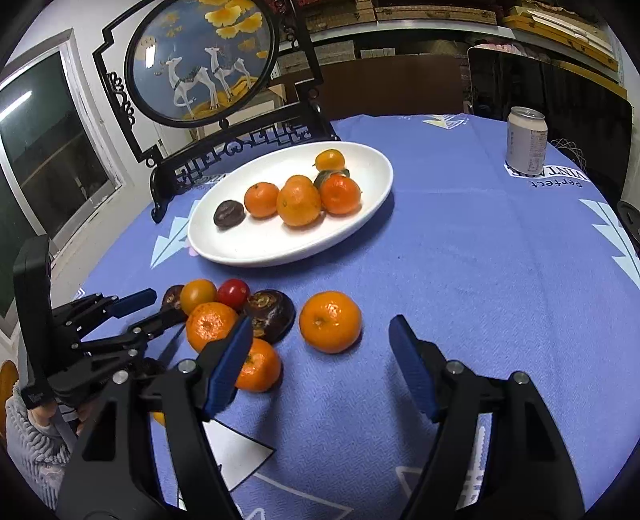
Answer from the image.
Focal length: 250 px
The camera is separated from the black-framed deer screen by 301 millimeters.
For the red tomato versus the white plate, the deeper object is the white plate.
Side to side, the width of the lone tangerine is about 41 millimeters.
